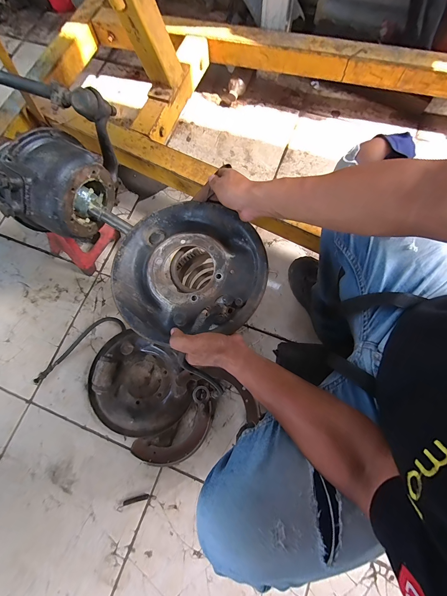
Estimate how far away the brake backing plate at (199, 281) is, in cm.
45.7
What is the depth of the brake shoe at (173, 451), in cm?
65.8
